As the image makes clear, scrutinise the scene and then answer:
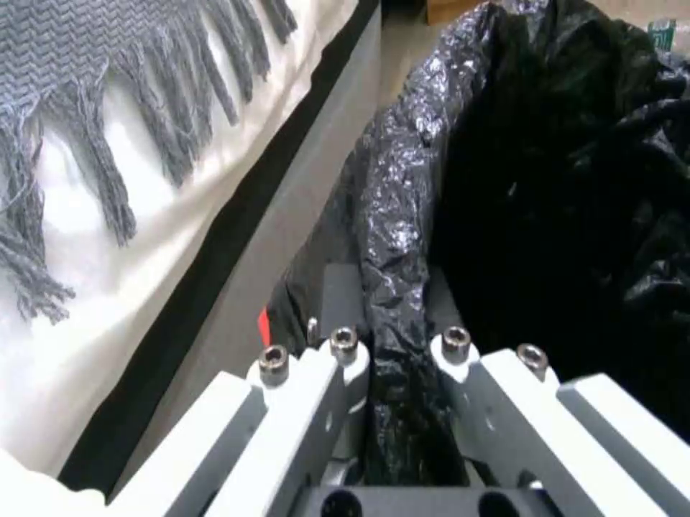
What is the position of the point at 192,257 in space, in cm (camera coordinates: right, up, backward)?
(-17.2, 0.1, -39.9)

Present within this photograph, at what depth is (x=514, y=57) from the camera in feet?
0.482

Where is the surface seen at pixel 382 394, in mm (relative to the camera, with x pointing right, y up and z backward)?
(10, -26, -89)

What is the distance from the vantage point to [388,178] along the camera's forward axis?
0.107 meters

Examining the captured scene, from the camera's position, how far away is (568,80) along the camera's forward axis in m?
0.152

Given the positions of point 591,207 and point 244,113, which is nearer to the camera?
point 591,207

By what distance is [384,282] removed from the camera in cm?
9.6

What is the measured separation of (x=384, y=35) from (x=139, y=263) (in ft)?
4.635

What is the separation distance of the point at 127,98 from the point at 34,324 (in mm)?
148

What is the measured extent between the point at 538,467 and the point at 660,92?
0.525 feet

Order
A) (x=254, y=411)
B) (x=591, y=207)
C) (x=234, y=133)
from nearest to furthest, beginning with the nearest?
(x=254, y=411), (x=591, y=207), (x=234, y=133)

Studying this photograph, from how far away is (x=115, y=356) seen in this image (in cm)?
29.1

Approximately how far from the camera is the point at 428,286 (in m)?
0.099

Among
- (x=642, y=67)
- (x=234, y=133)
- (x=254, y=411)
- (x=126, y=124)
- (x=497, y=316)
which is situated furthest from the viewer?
(x=234, y=133)

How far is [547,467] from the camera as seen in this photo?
0.204ft

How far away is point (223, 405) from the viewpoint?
0.077 m

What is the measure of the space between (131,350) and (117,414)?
0.056 metres

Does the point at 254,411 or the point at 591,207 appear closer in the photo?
the point at 254,411

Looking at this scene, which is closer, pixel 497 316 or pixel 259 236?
pixel 497 316

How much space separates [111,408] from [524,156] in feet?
1.235

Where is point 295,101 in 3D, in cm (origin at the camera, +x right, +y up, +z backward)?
(-7.9, 19.3, -57.2)

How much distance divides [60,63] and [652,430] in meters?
0.337

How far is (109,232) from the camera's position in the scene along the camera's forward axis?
267 millimetres
